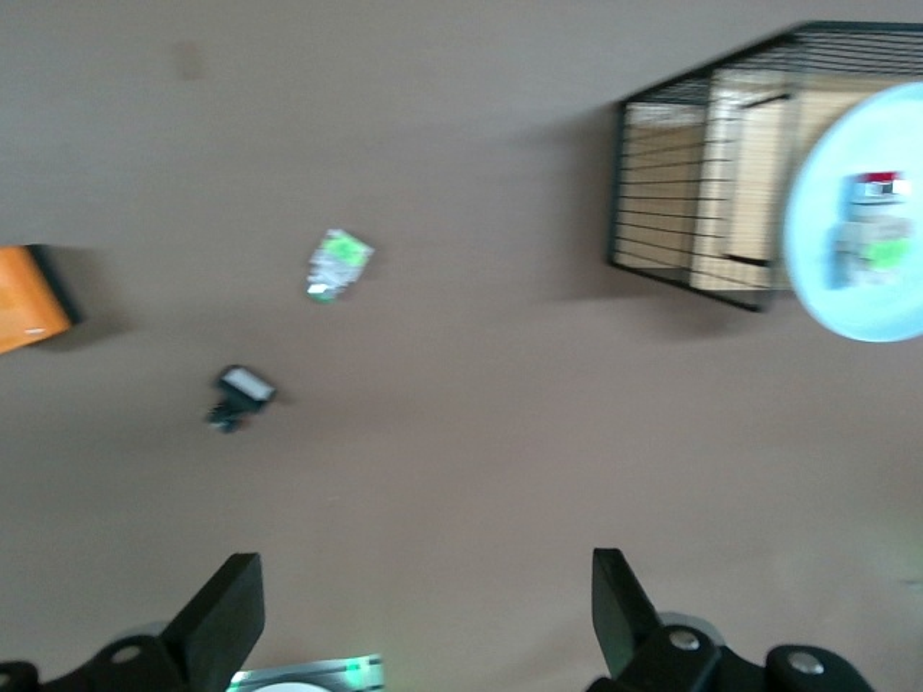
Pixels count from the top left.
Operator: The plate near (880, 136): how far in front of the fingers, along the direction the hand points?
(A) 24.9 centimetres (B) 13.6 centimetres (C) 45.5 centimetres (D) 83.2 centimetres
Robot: (A)
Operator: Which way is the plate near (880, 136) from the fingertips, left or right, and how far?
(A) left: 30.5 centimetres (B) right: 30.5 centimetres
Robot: (B)
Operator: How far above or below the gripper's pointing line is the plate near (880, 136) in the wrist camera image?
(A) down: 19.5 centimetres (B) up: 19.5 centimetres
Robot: (B)
